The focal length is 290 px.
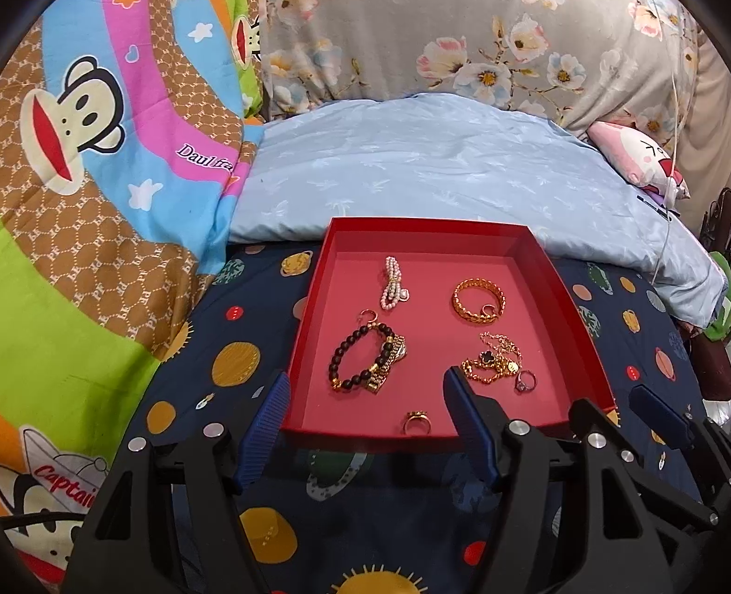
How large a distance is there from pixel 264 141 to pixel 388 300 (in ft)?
1.884

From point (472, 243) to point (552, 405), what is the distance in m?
0.209

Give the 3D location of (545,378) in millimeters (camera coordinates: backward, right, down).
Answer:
(-217, 165, 74)

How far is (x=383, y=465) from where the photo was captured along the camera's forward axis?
0.579ft

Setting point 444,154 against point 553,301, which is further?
point 444,154

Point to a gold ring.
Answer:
(417,422)

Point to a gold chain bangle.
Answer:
(479, 299)

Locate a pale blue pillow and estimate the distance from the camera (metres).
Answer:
[435,166], 0.463 metres

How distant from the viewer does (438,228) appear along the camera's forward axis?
31.8 cm

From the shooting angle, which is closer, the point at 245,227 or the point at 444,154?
the point at 245,227

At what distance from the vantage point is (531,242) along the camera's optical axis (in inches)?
11.49

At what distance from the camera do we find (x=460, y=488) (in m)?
0.159

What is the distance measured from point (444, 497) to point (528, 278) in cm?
25.4

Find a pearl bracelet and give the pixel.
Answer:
(393, 283)

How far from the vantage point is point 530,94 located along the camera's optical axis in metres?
0.729

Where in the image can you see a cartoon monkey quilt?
[85, 180]

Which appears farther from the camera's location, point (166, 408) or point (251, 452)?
point (166, 408)

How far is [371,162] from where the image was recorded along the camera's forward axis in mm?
468

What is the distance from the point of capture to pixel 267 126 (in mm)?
693

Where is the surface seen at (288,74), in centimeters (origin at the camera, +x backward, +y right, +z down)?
(-78.8, -28.0, -81.2)

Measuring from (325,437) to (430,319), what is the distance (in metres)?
0.157

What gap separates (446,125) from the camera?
0.706 metres

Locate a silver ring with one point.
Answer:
(525,380)
